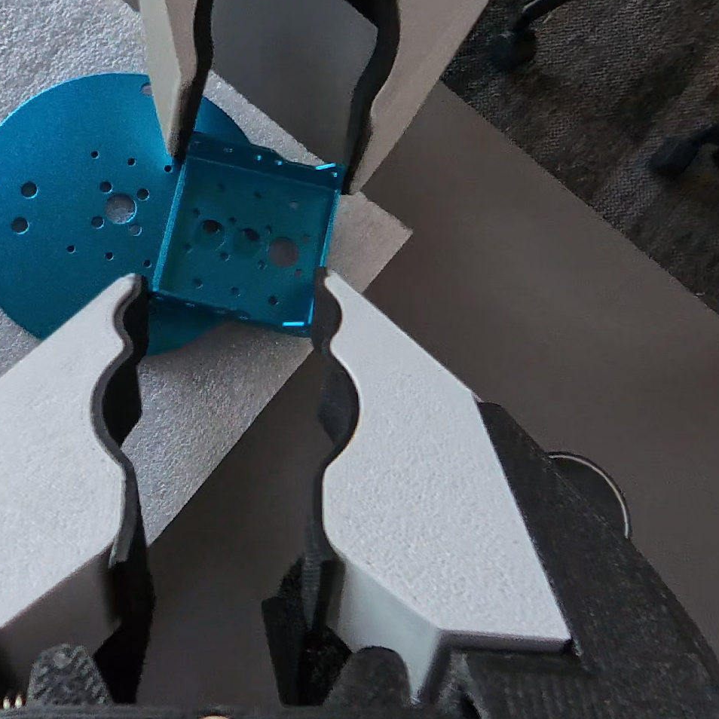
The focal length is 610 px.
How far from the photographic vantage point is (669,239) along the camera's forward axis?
1083 millimetres

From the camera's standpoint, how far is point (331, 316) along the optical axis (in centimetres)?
12.0

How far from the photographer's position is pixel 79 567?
0.07m

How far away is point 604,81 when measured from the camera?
1099 millimetres

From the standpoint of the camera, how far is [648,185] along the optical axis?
3.572 ft

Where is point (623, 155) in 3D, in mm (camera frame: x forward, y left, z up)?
(1085, -401, 336)

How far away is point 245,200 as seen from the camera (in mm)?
152

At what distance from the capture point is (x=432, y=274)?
0.18m

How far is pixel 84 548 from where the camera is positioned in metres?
0.07

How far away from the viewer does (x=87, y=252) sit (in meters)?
0.14
